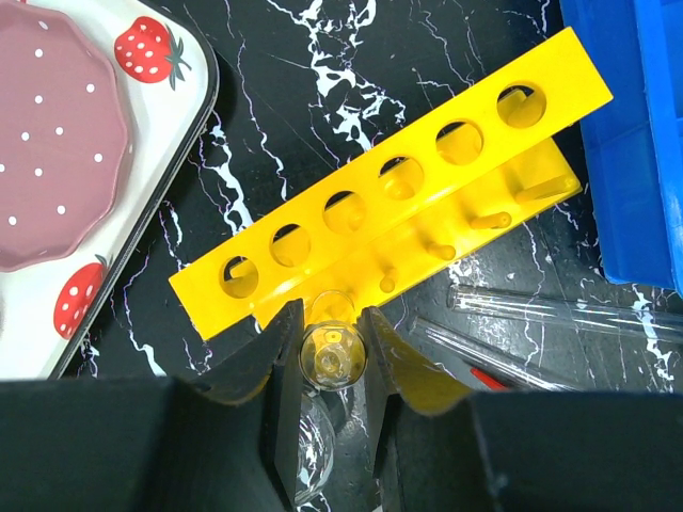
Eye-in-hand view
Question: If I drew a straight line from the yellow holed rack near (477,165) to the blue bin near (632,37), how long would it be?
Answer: 9.8 centimeters

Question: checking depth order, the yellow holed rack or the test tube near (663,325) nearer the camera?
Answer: the yellow holed rack

